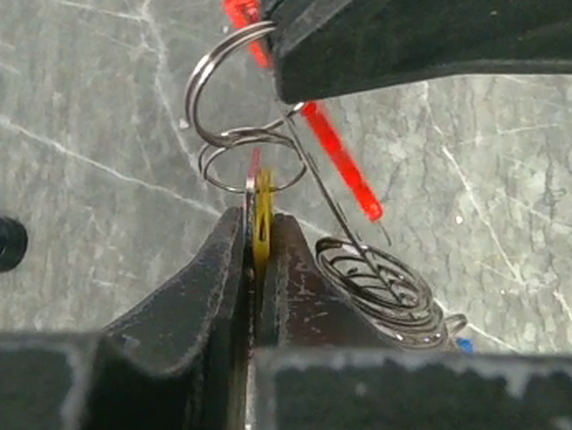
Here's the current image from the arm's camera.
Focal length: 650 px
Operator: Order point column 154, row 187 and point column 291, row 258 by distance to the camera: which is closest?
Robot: point column 291, row 258
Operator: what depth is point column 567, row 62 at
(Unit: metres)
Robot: about 0.096 m
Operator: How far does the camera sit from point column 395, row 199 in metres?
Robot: about 0.403 m
